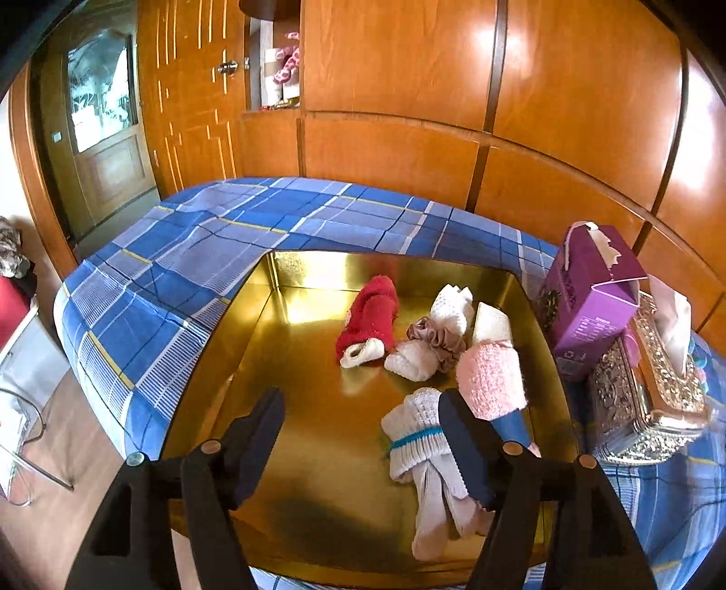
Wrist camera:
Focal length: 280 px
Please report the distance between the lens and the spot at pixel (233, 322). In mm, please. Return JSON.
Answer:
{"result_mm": 233}
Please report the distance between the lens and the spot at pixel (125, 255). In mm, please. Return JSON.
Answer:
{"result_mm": 379}
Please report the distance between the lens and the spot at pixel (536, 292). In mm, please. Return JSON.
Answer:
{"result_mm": 326}
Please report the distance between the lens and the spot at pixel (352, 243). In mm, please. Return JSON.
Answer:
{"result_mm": 382}
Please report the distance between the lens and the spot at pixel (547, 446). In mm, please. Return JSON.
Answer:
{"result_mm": 168}
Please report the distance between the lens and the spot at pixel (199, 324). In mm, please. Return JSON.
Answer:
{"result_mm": 268}
